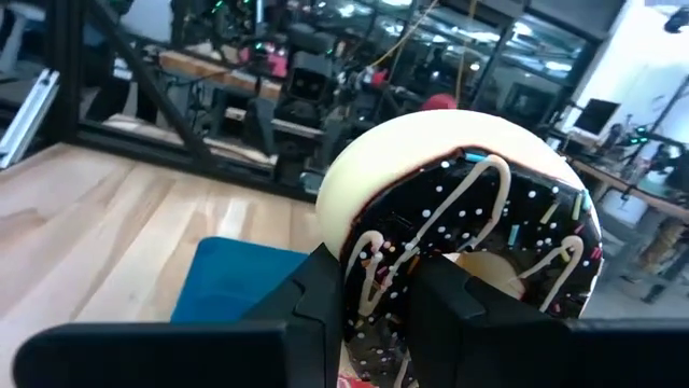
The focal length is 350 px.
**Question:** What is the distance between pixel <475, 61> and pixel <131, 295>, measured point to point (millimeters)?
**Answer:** approximately 4892 mm

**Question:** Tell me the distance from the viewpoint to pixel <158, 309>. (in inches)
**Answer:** approximately 13.0 in

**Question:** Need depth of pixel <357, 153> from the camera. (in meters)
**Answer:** approximately 0.079 m

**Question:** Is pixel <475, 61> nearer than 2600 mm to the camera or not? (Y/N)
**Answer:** N

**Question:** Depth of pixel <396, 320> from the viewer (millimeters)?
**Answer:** approximately 82 mm

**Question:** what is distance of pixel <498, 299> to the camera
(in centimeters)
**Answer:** approximately 6.4 cm

